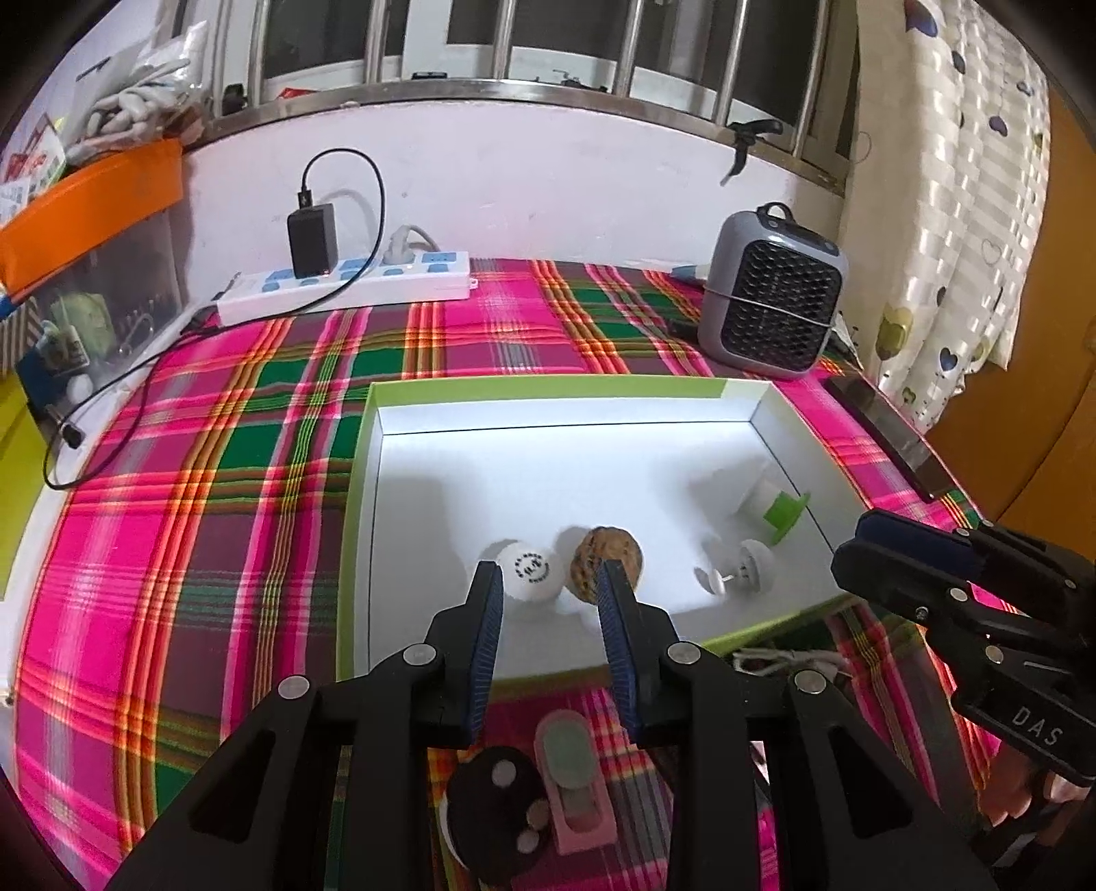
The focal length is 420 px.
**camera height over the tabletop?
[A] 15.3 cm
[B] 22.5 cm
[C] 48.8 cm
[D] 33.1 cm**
A

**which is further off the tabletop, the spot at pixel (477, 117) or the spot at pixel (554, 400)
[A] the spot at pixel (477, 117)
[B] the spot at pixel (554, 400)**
A

